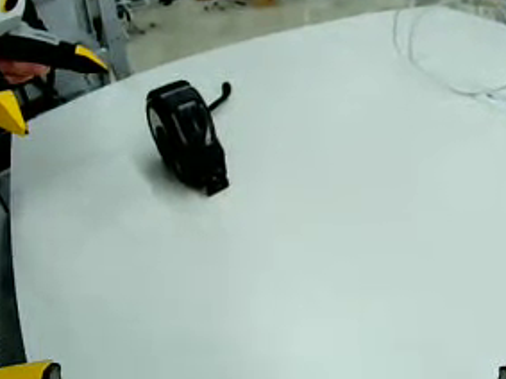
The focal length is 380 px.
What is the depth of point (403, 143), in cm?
37.1
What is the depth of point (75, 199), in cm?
34.3
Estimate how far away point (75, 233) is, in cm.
30.3
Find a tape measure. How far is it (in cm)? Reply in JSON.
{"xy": [181, 127], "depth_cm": 32.0}
